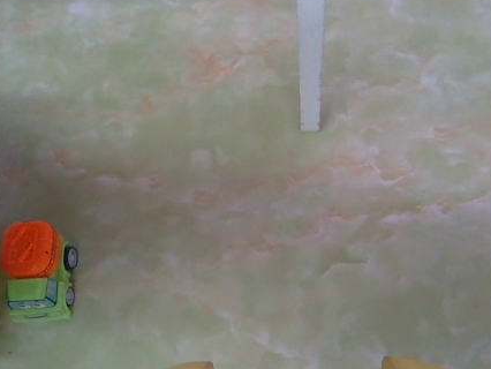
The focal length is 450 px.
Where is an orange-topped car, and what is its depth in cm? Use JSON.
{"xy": [37, 258], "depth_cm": 22.6}
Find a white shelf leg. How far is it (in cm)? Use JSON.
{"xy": [314, 16], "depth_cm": 19.3}
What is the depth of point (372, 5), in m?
0.33
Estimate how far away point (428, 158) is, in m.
0.28
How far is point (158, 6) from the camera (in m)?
0.33
